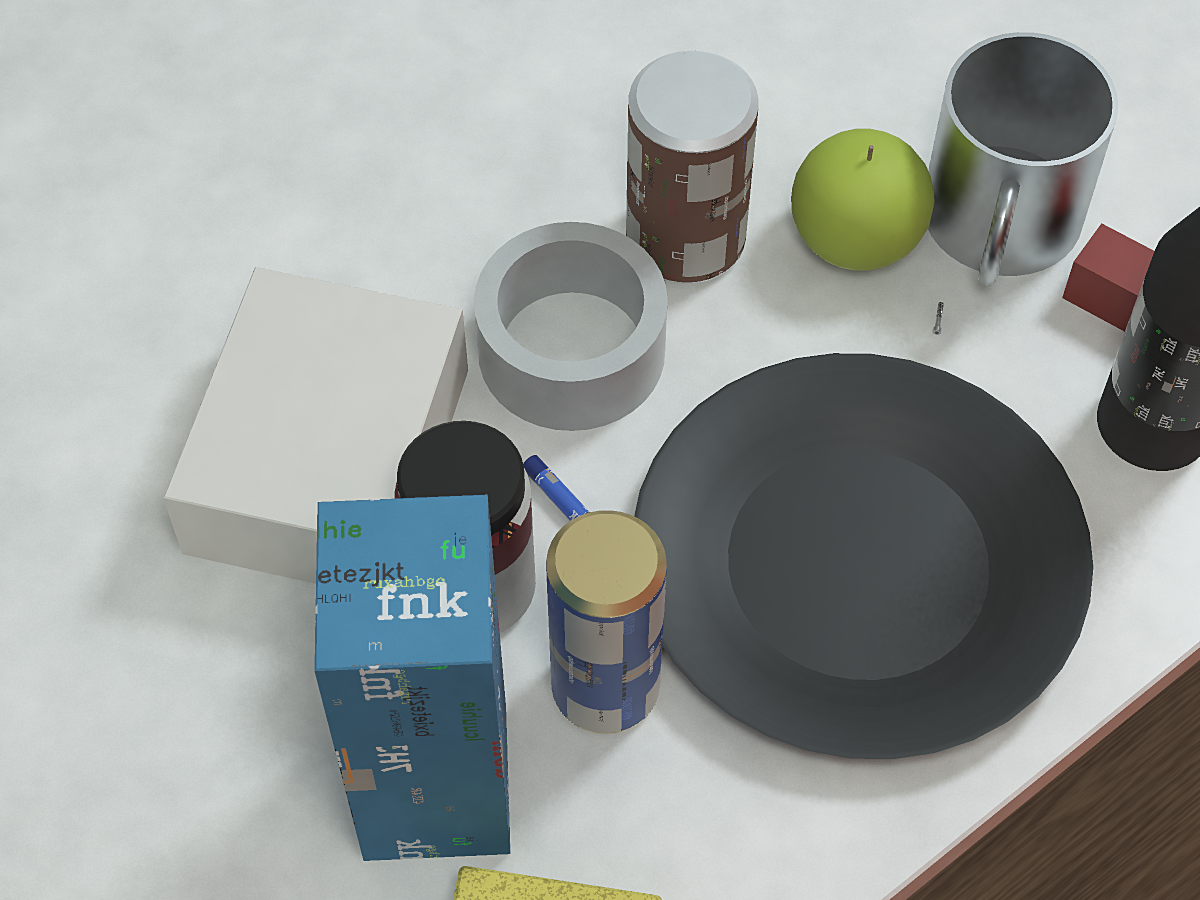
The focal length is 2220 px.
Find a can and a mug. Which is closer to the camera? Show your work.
Can: at (606, 619), depth ≈ 96.5 cm
Mug: at (1021, 120), depth ≈ 123.3 cm
Depths: 96.5 < 123.3
Closer: can
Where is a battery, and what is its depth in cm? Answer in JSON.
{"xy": [554, 488], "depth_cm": 113.3}
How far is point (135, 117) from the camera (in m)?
1.270
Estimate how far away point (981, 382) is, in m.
1.179
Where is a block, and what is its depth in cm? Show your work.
Pixel: (1108, 276)
Opposite edges: (1091, 312), (1128, 237)
Span in the image = √((1128 − 1091)² + (312 − 237)²) = 84 px
Real span ≈ 4.4 cm
Depth = focal length × real span ÷ span in the image = 2220 × 4.4 ÷ 84 = 116.3 cm
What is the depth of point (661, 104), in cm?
111.9
